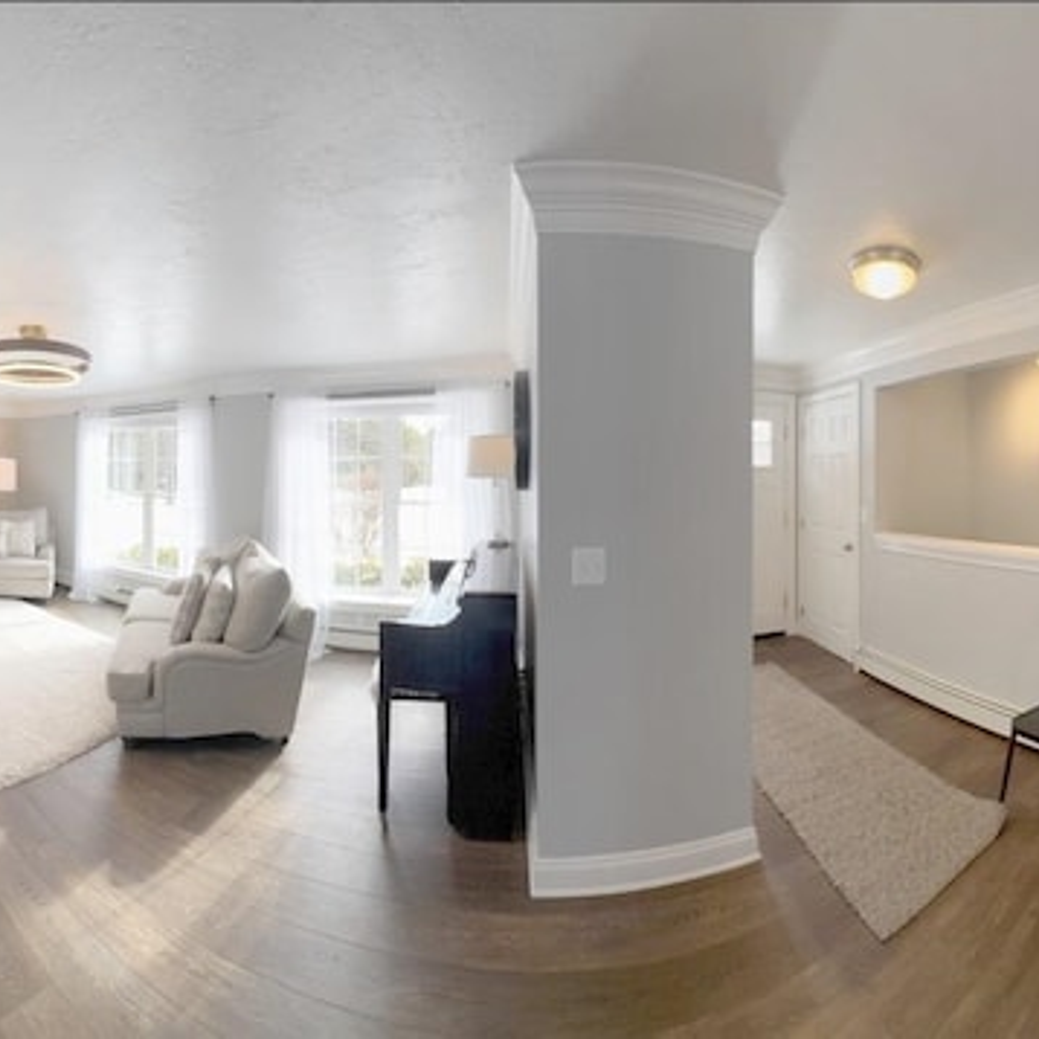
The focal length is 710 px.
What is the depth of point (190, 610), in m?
3.572
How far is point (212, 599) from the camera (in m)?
3.518
